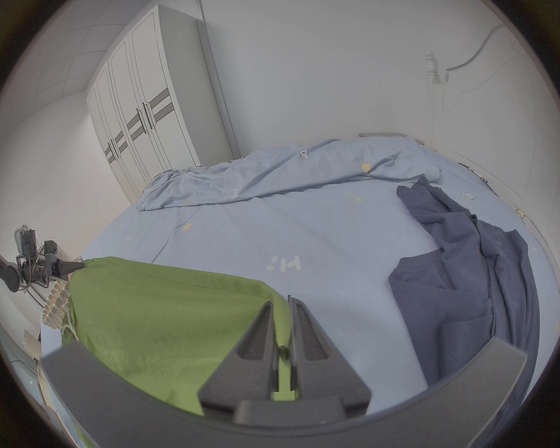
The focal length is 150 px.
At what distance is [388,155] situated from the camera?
1.169ft

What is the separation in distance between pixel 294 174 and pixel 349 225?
0.730 ft

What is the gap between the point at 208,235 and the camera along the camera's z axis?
322mm

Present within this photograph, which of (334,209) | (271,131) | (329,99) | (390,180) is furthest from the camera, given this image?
(271,131)

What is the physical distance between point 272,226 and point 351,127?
1.288 m

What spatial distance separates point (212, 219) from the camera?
37.4cm

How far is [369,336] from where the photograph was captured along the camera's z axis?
0.393 feet

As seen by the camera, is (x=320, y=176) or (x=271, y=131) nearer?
(x=320, y=176)

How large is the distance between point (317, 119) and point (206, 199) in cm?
116.2

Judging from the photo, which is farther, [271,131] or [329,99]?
[271,131]

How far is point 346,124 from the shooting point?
106.7cm

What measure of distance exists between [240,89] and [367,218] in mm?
1481

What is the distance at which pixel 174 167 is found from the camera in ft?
3.541

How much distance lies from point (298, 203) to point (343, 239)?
0.478 feet

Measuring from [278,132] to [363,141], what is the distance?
99.6 centimetres

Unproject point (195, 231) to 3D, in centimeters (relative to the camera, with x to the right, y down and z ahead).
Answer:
(-21.0, 1.8, 34.7)

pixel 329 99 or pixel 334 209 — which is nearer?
pixel 334 209

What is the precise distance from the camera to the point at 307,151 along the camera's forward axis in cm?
45.9

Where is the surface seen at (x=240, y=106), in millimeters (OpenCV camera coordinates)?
(-350, -1061, 1123)

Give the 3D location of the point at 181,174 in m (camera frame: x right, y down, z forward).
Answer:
(-0.578, -0.290, 0.770)

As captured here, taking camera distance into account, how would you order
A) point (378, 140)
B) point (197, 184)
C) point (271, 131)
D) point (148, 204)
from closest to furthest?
point (378, 140)
point (197, 184)
point (148, 204)
point (271, 131)

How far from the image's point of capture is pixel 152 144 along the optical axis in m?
0.953

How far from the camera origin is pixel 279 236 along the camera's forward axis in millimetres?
272
